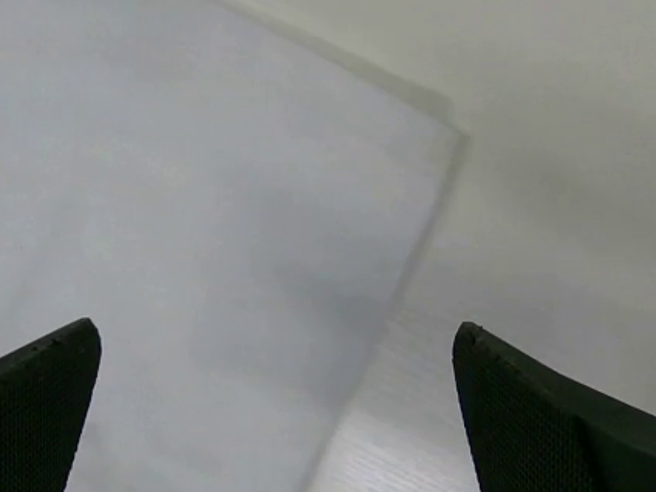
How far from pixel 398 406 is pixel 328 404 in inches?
1.27

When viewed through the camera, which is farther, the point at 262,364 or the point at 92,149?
the point at 262,364

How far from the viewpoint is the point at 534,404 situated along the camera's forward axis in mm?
98

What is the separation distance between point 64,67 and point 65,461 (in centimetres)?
17.8

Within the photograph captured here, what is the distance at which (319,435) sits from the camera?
0.928 ft

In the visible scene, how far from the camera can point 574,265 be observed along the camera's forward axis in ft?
0.89

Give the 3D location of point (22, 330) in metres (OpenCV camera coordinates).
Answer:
(-0.139, 0.038, 0.267)

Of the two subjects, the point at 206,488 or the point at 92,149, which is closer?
the point at 92,149

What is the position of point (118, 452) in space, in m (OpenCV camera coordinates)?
(-0.100, 0.098, 0.281)

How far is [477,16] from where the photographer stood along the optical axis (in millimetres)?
248

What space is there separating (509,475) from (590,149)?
0.19 metres

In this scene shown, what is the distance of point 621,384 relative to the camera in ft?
0.93

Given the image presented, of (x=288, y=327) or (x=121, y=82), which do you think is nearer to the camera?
(x=121, y=82)

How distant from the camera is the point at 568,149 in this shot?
0.26 m

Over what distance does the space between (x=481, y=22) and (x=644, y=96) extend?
0.246ft

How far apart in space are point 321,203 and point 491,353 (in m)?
0.15

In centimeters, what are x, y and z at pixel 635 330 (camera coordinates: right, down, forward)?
(13.8, 3.8, 27.7)

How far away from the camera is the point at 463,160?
0.851ft

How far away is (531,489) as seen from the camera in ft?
0.33

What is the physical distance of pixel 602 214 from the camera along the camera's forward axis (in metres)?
0.27
